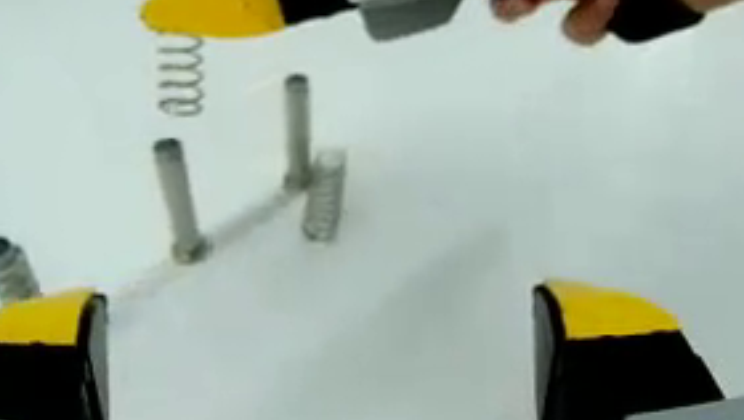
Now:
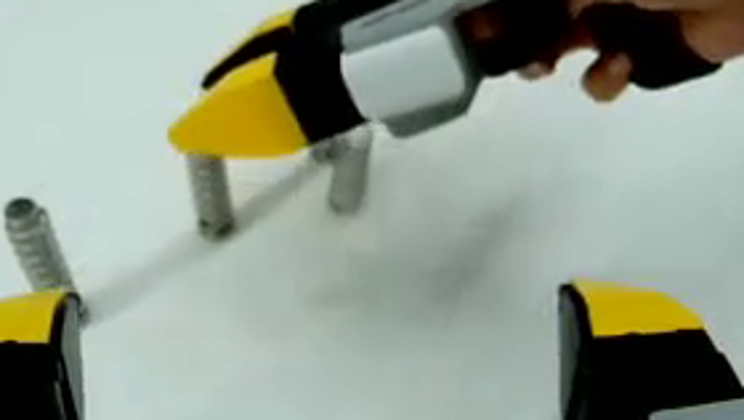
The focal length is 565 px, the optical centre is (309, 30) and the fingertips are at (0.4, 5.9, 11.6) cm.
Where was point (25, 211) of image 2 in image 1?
[2, 250]
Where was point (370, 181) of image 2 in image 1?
[344, 207]
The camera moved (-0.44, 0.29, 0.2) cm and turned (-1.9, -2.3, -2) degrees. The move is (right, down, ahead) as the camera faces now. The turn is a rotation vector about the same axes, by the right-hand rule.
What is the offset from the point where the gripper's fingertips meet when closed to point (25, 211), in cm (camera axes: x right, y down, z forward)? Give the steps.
Match in image 1: (2, 250)
Lens distortion: too large to triangulate
Depth by eye ≈ 15.4 cm
Right of the camera ≈ -8.9 cm
Down from the camera ≈ 5.7 cm
Offset = (right, down, depth) − fingertips = (-8.9, 5.7, 15.4) − (0.4, 5.9, 11.6) = (-9.3, -0.2, 3.8) cm
If I closed now, would that point be between the fingertips? no
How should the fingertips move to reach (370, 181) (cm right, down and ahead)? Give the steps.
Match in image 1: (344, 207)
Lens distortion: small
With the camera's turn undone = (344, 207) rotated by (1.9, 2.3, 2) degrees = (361, 189)
Parallax in x = 361 − 370 = -9 px, too small to triangulate
Depth by eye ≈ 25.4 cm
Right of the camera ≈ 2.8 cm
Down from the camera ≈ 7.0 cm
Offset = (right, down, depth) − fingertips = (2.8, 7.0, 25.4) − (0.4, 5.9, 11.6) = (2.4, 1.1, 13.8) cm
If I closed now, would that point be between the fingertips? no
